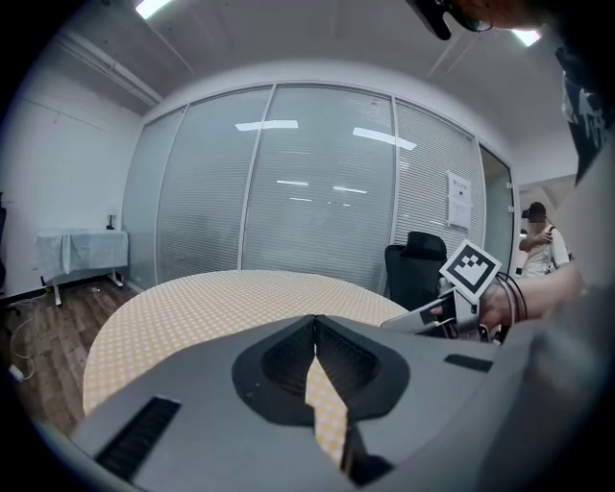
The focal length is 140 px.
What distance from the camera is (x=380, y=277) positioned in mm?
989

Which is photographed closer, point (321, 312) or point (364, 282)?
point (321, 312)

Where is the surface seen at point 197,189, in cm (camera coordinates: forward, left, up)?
(100.9, 96.1, 47.5)

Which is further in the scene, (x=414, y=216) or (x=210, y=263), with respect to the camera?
(x=210, y=263)

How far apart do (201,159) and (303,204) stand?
3.358 feet

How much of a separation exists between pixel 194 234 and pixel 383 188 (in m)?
1.550

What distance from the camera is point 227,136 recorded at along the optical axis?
3.180ft

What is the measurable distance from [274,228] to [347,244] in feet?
1.725

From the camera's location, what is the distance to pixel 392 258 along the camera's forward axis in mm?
845

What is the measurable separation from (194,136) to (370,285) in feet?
6.756

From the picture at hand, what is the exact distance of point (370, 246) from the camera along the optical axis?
981mm

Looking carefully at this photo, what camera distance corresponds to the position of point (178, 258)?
1059 millimetres

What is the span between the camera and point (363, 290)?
2.314ft

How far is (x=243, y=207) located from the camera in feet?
3.272

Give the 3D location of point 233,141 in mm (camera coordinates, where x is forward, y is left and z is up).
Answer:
(970, 632, 863)

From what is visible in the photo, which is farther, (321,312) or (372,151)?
(372,151)

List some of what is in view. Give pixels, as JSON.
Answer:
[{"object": "person", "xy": [541, 244]}]

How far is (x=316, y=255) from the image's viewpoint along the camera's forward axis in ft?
3.290
